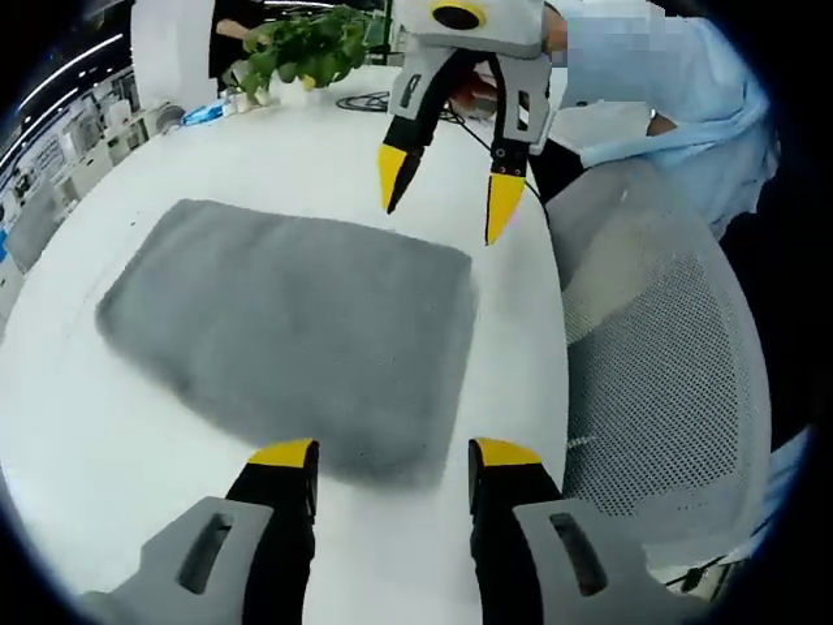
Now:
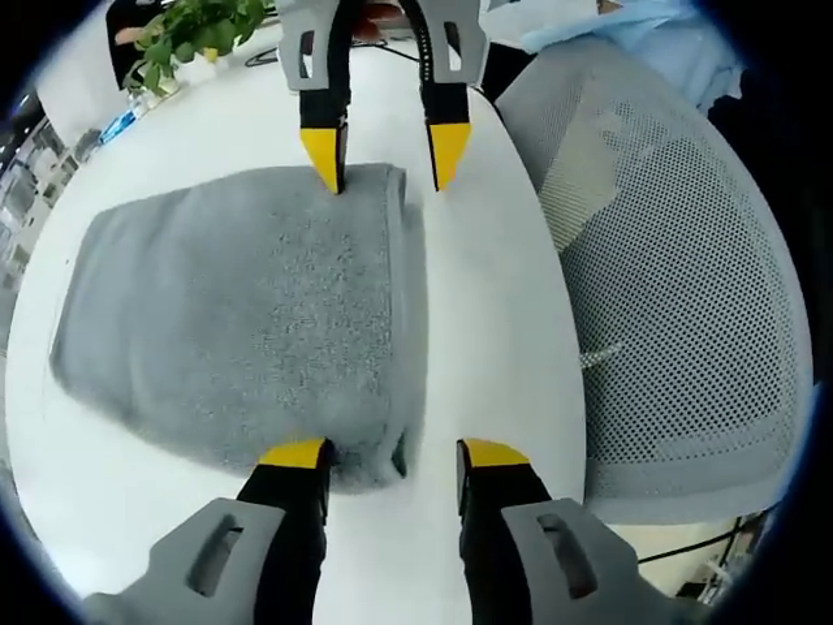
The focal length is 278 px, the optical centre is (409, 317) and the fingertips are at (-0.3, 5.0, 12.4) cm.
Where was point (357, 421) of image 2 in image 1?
[398, 432]
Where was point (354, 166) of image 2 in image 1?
[433, 243]
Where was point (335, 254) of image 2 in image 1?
[405, 301]
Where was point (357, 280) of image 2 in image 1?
[418, 323]
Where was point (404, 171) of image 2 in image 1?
[470, 259]
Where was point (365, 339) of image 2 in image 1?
[415, 369]
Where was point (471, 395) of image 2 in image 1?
[488, 432]
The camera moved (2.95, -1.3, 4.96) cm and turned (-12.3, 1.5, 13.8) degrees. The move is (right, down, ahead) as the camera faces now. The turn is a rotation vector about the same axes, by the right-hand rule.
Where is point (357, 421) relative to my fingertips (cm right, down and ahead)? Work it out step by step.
In image 1: (398, 432)
Lens distortion: too large to triangulate
Depth by eye ≈ 11.7 cm
Right of the camera ≈ -2.3 cm
Down from the camera ≈ 4.7 cm
Offset = (right, down, depth) - fingertips = (-2.3, 4.7, 11.7) - (-0.3, 5.0, 12.4) = (-2.0, -0.3, -0.7) cm
Between the fingers? maybe
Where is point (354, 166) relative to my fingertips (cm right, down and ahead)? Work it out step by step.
In image 1: (433, 243)
Lens distortion: too large to triangulate
Depth by eye ≈ 16.3 cm
Right of the camera ≈ -3.7 cm
Down from the camera ≈ -10.2 cm
Offset = (right, down, depth) - fingertips = (-3.7, -10.2, 16.3) - (-0.3, 5.0, 12.4) = (-3.4, -15.2, 3.9) cm
Between the fingers? no
